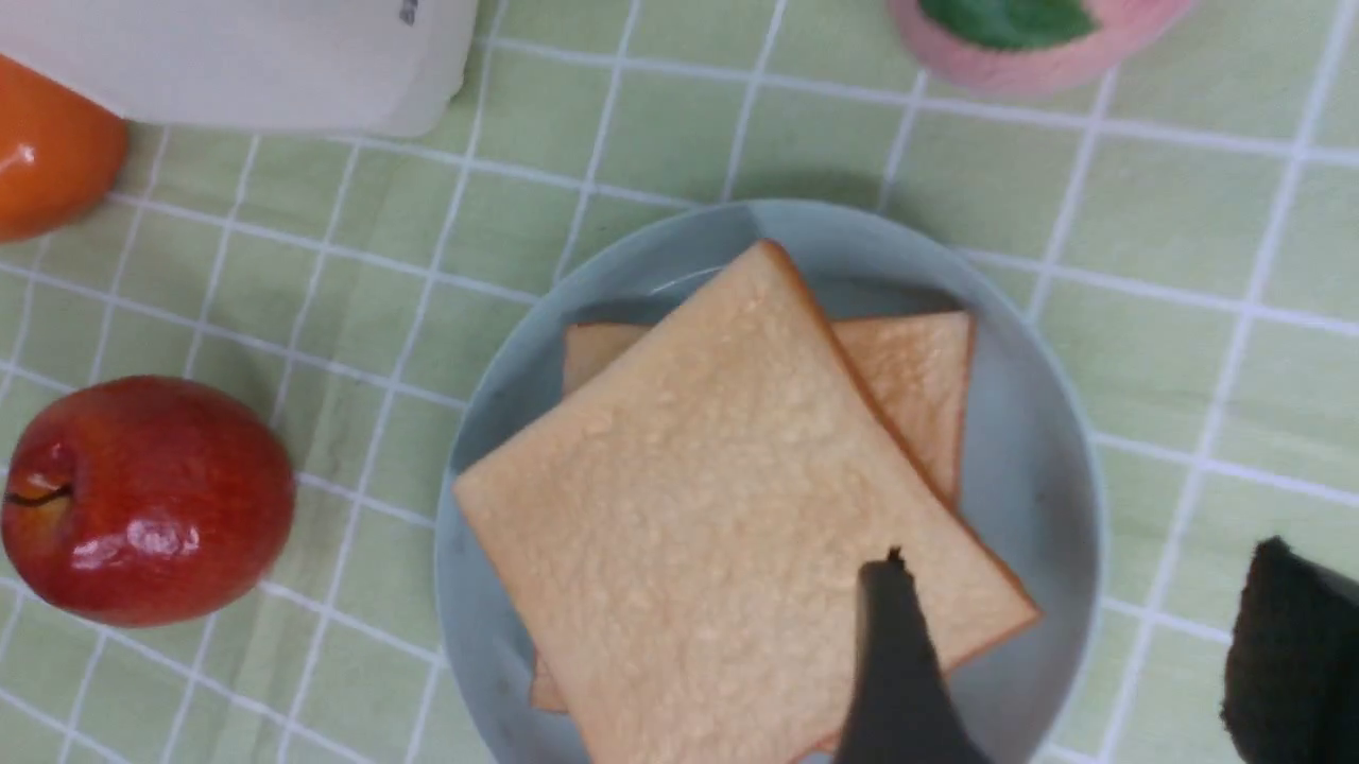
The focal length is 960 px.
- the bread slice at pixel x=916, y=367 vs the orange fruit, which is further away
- the orange fruit
